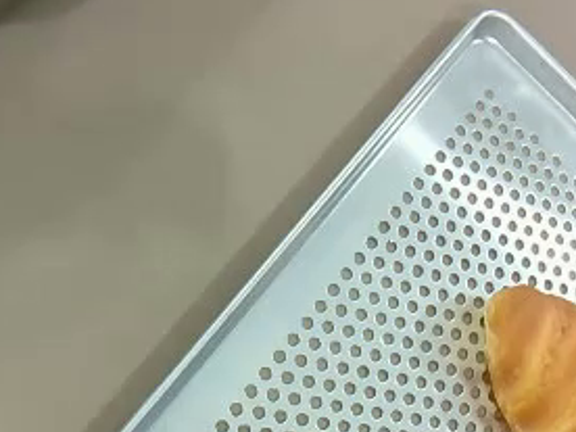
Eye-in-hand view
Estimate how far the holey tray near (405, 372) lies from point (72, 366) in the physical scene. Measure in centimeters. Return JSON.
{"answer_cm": 12.3}

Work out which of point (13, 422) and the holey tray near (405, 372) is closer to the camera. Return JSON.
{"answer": "point (13, 422)"}

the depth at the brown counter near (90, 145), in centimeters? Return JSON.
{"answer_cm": 26.7}

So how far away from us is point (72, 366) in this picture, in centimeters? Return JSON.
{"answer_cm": 24.8}

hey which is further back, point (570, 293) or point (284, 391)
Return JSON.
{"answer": "point (570, 293)"}

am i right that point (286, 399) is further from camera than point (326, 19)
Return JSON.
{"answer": false}

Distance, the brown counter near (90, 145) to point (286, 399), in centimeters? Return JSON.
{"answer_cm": 11.6}

